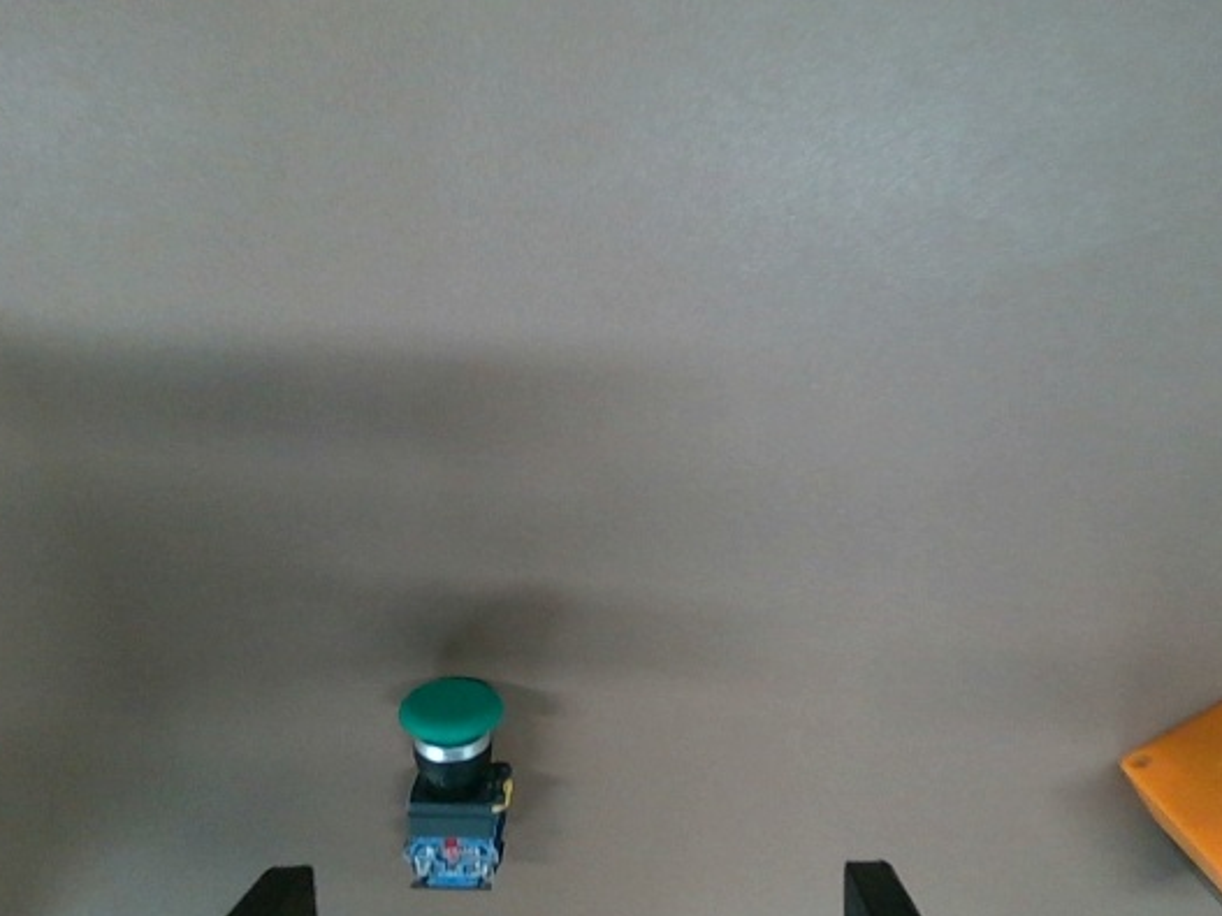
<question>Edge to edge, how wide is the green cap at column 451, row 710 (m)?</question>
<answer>About 0.037 m, judging by the image.</answer>
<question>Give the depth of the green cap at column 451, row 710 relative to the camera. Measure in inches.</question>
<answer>Around 13.0 in.</answer>
